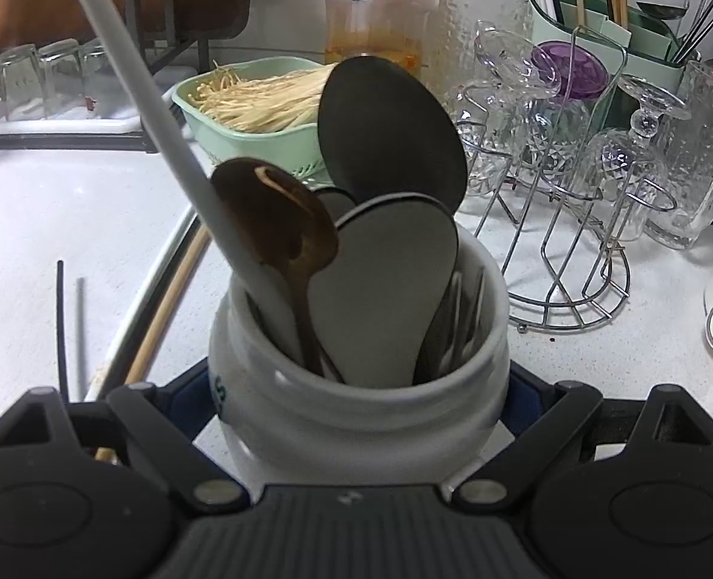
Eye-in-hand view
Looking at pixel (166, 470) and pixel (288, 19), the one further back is pixel (288, 19).
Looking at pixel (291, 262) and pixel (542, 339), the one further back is pixel (542, 339).
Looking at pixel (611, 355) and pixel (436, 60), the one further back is pixel (436, 60).
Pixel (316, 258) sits 8.7 cm from the camera.
